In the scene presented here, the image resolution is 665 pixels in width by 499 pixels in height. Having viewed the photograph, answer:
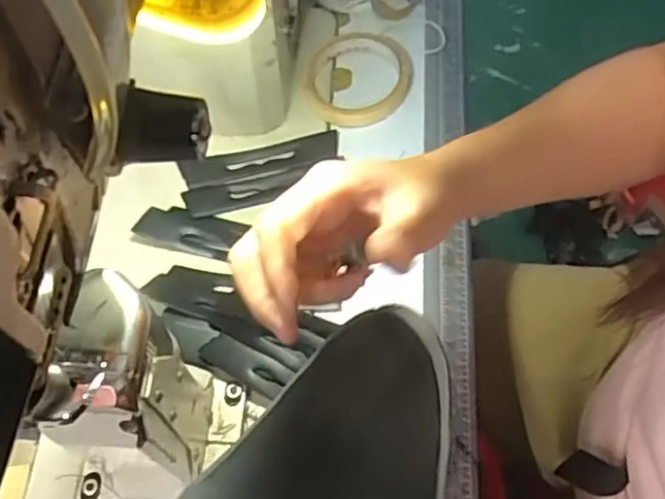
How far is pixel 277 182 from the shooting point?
52.7 cm

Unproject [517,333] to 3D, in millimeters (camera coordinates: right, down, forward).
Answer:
(170, 77, 610)

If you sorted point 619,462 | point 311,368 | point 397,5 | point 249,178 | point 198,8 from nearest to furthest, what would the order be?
point 198,8
point 311,368
point 619,462
point 249,178
point 397,5

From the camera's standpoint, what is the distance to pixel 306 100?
0.55m

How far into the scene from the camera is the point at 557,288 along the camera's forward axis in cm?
60.9

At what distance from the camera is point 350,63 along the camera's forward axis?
583 mm

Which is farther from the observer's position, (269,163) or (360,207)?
(269,163)

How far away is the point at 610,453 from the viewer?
1.486 feet

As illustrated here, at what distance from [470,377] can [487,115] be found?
1063 mm

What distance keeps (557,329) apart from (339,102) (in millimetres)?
274

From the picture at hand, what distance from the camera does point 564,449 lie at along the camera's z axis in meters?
0.57

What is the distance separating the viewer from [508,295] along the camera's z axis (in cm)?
62.8

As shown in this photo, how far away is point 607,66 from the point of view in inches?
16.49

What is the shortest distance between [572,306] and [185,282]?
33.8 centimetres

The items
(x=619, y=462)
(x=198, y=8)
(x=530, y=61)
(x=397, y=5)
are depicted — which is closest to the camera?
(x=198, y=8)

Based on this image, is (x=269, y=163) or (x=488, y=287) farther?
(x=488, y=287)

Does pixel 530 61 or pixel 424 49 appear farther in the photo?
pixel 530 61

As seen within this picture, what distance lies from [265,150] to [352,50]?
4.94 inches

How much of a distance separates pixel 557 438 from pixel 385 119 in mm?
313

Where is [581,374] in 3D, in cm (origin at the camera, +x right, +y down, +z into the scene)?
(21.0, 10.5, 56.3)

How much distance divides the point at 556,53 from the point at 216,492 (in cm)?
137.3

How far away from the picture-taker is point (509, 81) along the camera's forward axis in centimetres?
145.1

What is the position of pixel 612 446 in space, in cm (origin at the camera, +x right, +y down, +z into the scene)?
(19.0, 13.4, 45.5)
